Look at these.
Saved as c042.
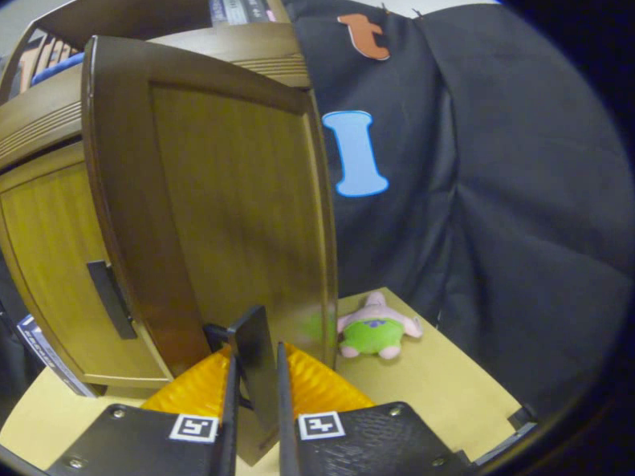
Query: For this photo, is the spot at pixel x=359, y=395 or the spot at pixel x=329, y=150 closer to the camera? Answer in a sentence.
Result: In the comparison between the spot at pixel x=359, y=395 and the spot at pixel x=329, y=150, the closer to the camera is the spot at pixel x=359, y=395.
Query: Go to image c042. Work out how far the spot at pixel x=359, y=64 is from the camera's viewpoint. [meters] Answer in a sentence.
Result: The spot at pixel x=359, y=64 is at a depth of 0.710 metres.
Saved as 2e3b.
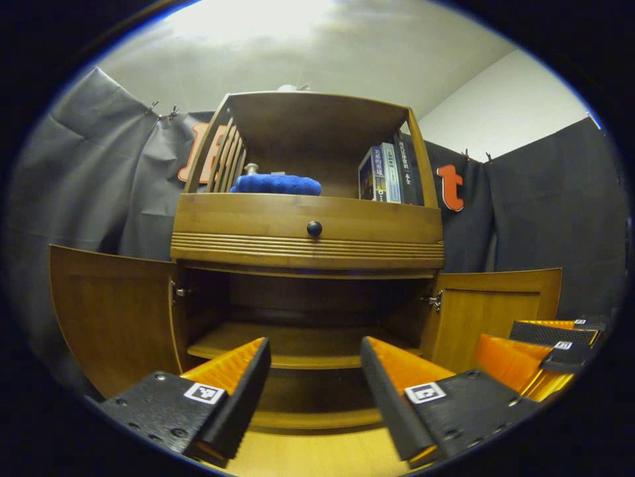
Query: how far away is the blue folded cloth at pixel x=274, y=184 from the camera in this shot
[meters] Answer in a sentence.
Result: The distance from the camera to the blue folded cloth at pixel x=274, y=184 is 0.398 metres.
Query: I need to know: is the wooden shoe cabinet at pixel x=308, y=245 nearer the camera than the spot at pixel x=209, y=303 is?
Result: Yes.
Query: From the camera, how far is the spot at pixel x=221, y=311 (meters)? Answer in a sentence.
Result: From the viewpoint of this photo, the spot at pixel x=221, y=311 is 0.571 metres away.
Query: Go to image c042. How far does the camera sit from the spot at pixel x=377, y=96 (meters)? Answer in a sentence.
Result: Relative to the camera, the spot at pixel x=377, y=96 sits at a depth of 0.747 metres.
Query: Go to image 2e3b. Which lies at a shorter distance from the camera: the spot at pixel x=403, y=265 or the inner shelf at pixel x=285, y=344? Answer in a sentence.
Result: From the camera's viewpoint, the closer of the spot at pixel x=403, y=265 and the inner shelf at pixel x=285, y=344 is the spot at pixel x=403, y=265.
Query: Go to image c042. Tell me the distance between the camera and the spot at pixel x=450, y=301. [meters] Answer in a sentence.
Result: The distance from the camera to the spot at pixel x=450, y=301 comes out to 1.005 metres.
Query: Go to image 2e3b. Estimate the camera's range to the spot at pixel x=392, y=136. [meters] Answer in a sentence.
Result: The camera sees the spot at pixel x=392, y=136 at a depth of 0.604 metres.
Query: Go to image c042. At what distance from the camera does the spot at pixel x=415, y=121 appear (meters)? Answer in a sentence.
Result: Seen from the camera, the spot at pixel x=415, y=121 lies at a depth of 0.790 metres.
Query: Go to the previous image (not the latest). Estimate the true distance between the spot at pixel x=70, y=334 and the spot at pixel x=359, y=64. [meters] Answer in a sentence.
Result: The 3D distance between the spot at pixel x=70, y=334 and the spot at pixel x=359, y=64 comes to 1.159 metres.
